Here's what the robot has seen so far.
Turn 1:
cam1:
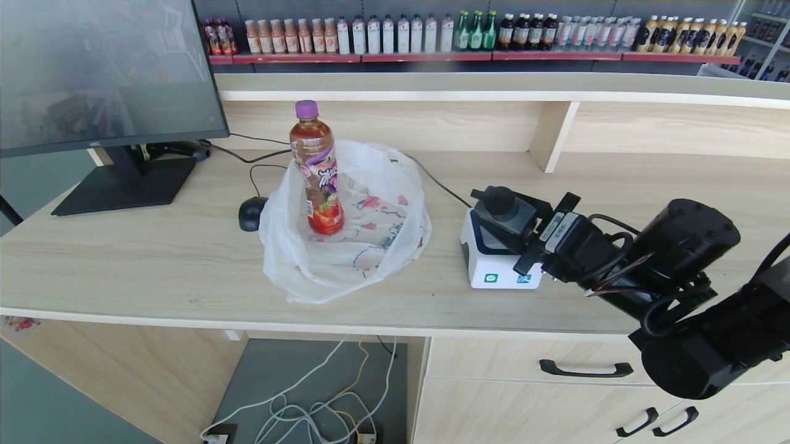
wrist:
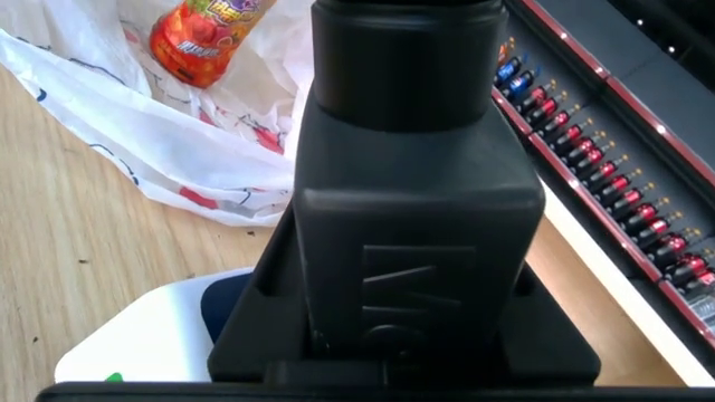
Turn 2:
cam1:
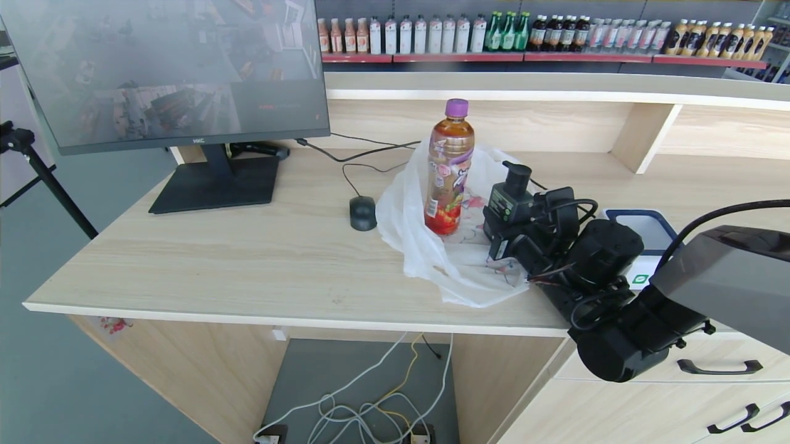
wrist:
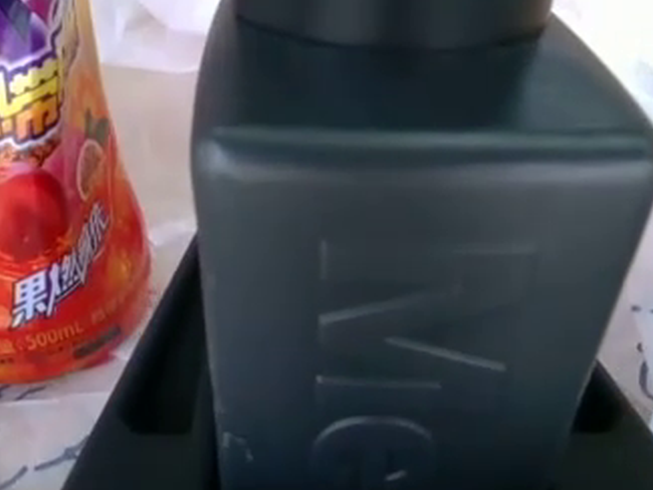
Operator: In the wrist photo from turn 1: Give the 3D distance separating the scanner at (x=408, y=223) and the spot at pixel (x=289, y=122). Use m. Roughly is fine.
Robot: roughly 0.39m
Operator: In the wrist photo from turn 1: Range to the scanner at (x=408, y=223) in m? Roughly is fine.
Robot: roughly 0.05m
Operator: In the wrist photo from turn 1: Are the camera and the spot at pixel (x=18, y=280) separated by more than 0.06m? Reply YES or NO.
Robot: YES
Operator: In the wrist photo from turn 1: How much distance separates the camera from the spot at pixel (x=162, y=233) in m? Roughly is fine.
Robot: roughly 0.21m
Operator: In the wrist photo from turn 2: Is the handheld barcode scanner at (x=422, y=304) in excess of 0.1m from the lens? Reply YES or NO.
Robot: NO
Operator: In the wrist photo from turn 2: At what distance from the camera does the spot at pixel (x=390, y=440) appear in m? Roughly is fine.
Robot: roughly 0.07m
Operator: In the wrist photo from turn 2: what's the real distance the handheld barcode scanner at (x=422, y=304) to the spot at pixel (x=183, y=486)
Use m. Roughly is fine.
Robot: roughly 0.04m
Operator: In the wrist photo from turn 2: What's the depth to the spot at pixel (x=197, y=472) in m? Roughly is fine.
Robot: roughly 0.07m
